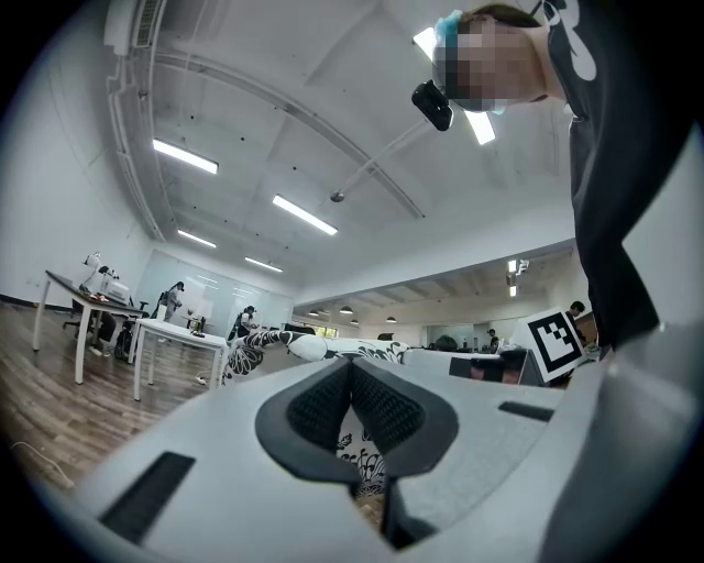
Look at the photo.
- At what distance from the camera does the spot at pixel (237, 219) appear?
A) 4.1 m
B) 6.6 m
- A)
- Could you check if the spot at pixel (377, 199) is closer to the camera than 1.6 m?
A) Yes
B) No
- B)
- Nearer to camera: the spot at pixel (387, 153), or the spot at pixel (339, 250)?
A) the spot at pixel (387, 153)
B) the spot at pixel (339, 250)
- A)
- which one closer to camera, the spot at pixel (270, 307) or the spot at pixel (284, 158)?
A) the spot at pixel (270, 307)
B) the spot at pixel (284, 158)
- B)
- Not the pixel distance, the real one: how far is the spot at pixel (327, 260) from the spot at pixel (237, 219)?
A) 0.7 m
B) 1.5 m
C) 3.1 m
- C)
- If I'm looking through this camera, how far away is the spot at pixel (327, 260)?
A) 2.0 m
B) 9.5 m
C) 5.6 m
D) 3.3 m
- C)
